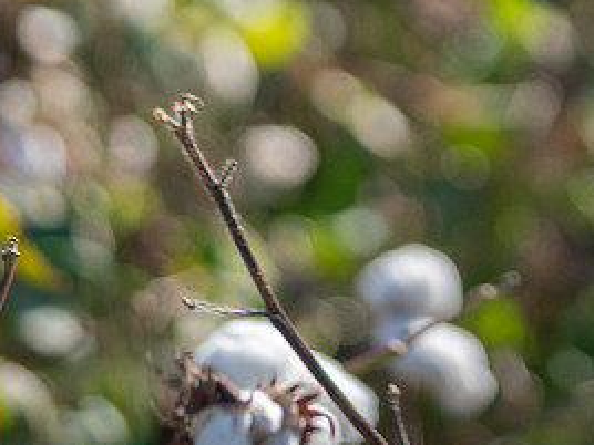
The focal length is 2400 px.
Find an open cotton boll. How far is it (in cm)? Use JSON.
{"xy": [282, 370], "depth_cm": 81.0}
